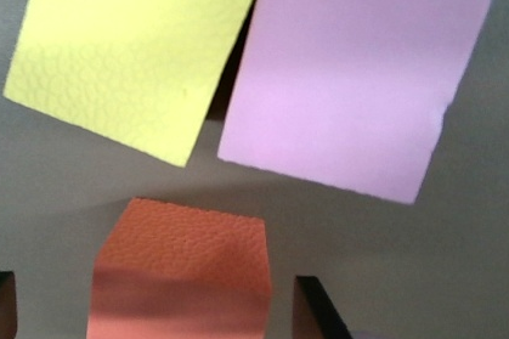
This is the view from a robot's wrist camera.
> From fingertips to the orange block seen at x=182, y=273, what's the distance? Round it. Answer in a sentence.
From the fingertips, the distance to the orange block seen at x=182, y=273 comes to 2 centimetres.
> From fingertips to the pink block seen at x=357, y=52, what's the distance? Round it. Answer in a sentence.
From the fingertips, the distance to the pink block seen at x=357, y=52 comes to 11 centimetres.
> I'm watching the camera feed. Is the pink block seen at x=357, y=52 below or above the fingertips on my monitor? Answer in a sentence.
In the image, the pink block seen at x=357, y=52 is above the fingertips.
